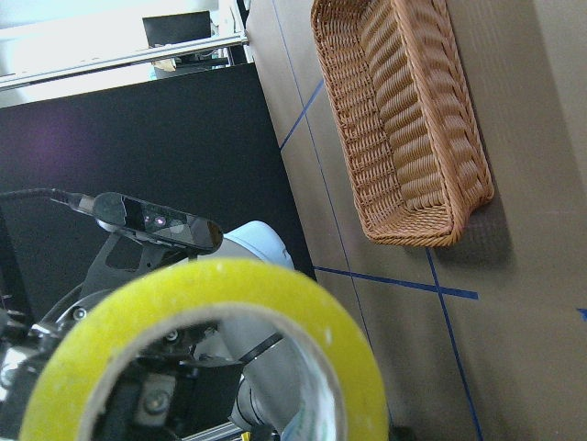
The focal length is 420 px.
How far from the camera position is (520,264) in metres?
0.419

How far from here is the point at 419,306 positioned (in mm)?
676

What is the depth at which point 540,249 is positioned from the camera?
15.25 inches

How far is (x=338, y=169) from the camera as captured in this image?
0.881m

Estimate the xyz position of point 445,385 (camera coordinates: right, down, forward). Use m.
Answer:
(0.236, 0.260, 0.664)

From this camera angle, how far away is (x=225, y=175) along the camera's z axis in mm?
1394

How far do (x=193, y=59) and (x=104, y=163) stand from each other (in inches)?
17.53

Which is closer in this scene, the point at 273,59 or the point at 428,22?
the point at 428,22

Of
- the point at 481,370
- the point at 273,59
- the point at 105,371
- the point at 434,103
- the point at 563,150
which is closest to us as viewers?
the point at 105,371

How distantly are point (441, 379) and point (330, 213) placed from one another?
46.5cm

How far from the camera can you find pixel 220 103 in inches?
55.34

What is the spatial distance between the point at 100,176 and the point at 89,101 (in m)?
0.239

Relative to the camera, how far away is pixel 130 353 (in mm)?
146

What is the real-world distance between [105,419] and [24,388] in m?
0.049

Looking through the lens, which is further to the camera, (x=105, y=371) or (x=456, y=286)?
(x=456, y=286)

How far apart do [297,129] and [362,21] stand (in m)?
0.549

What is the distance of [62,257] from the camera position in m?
1.258

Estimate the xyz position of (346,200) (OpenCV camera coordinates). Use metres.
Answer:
(0.108, -0.039, 0.890)

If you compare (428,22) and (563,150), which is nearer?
(563,150)

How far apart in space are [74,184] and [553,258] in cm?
130.8

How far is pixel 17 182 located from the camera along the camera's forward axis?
1272 mm

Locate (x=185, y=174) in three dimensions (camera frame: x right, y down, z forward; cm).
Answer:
(-35.3, -14.6, 137.3)

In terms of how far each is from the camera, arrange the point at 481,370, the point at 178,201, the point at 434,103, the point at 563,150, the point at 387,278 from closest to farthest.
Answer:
the point at 563,150
the point at 434,103
the point at 481,370
the point at 387,278
the point at 178,201
